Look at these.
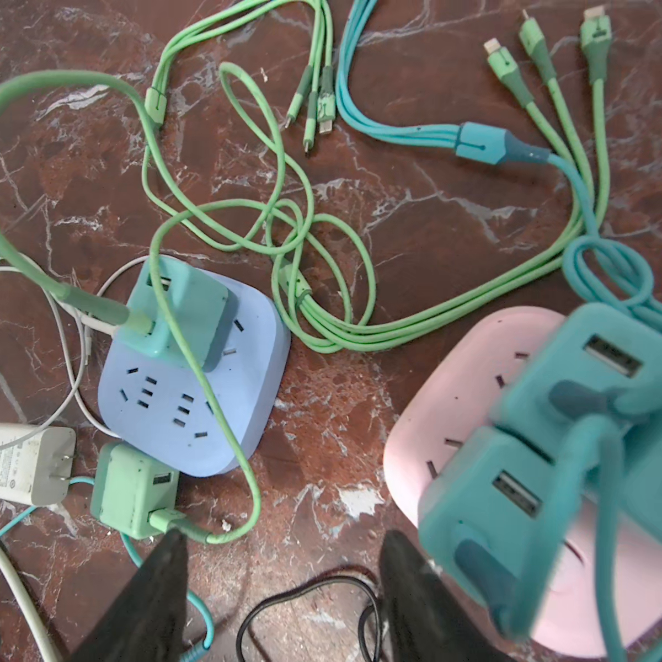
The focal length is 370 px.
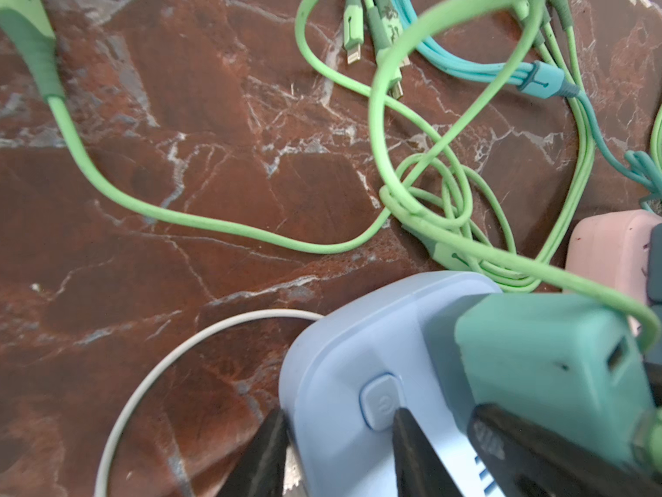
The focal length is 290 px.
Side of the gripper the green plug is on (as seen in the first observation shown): right
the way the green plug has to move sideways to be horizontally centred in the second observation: right.
